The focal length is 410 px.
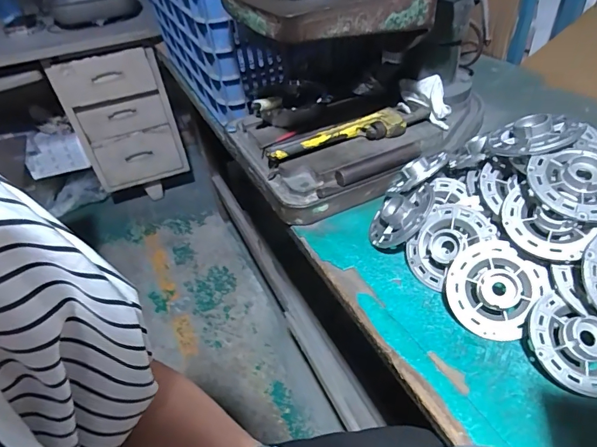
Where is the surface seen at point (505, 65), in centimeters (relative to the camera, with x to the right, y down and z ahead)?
(50.5, -38.7, 99.3)

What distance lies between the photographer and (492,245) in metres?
0.480

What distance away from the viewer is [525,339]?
17.75 inches

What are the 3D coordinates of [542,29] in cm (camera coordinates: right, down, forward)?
(60.3, -47.9, 100.0)

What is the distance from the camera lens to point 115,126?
64.14 inches

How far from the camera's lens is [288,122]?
73.9cm

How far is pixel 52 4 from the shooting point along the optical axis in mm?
1580

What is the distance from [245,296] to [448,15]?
1063 millimetres

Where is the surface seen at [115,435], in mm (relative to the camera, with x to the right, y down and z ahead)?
(-117, 137, 271)

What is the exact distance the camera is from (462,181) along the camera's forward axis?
576 millimetres

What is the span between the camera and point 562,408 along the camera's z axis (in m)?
0.394

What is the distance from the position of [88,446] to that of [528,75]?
1.050 metres

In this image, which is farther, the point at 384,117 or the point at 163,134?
the point at 163,134

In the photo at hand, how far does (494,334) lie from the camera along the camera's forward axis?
46.0cm

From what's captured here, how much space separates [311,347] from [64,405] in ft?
2.767

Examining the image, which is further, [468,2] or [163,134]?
[163,134]

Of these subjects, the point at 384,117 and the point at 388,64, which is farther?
the point at 388,64

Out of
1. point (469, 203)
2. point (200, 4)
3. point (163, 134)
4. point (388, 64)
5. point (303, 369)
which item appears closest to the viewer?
point (469, 203)

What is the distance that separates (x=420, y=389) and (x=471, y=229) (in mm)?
201

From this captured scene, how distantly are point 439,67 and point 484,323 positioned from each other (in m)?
0.504

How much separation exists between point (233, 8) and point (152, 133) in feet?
3.944

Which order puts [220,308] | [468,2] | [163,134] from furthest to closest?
1. [163,134]
2. [220,308]
3. [468,2]

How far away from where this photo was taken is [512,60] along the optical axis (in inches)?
40.44
